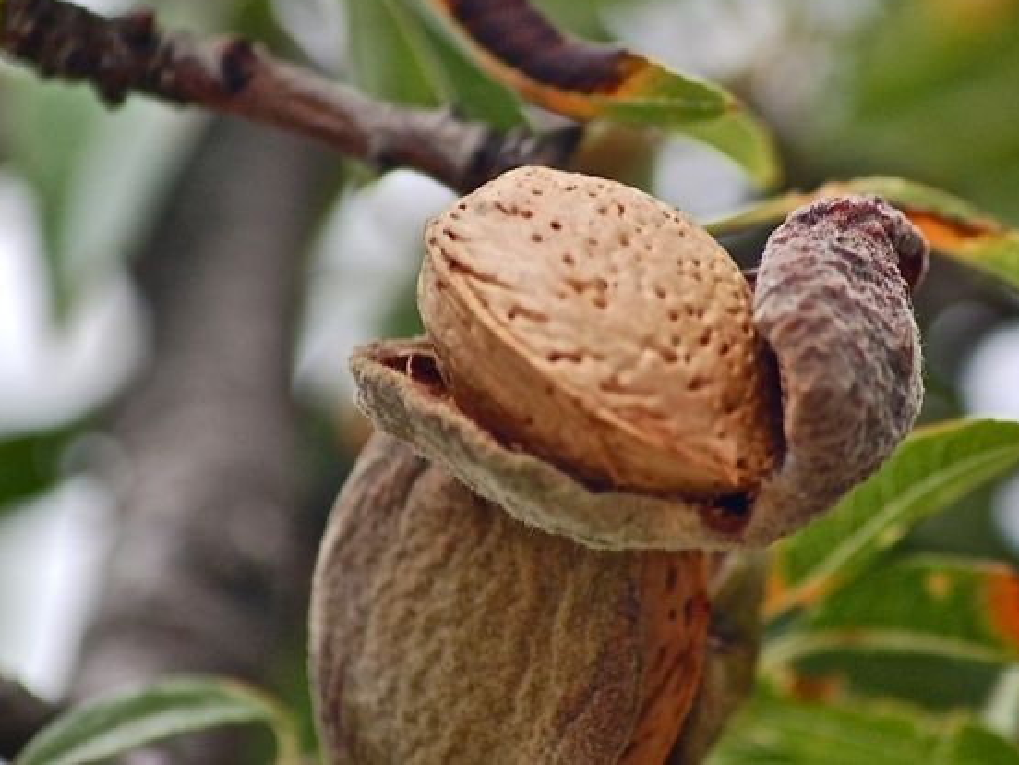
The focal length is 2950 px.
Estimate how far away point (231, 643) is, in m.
0.351
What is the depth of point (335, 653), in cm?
23.1
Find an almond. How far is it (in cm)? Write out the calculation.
Position in the image: (600, 333)
Edges: (442, 215), (770, 466)
Apparent span = √((770 - 442)² + (466 - 215)²) = 413 px
Actual span ≈ 2.9 cm
Distance from the camera = focal length × actual span / apparent span = 2950 × 2.9 / 413 = 20.7 cm
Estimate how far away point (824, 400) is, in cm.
19.9
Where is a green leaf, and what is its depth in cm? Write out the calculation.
Position in the image: (894, 505)
Edges: (765, 605), (1016, 424)
Apparent span = √((1016 - 765)² + (605 - 424)²) = 309 px
Actual span ≈ 2.8 cm
Distance from the camera = focal length × actual span / apparent span = 2950 × 2.8 / 309 = 26.7 cm
